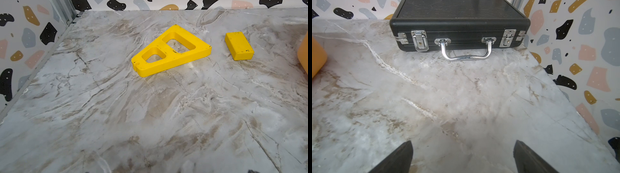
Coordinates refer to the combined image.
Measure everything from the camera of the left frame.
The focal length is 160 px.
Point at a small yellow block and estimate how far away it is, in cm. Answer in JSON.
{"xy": [239, 45], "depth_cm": 27.0}
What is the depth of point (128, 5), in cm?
42.2
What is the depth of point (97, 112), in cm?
21.8
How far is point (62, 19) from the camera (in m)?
0.42
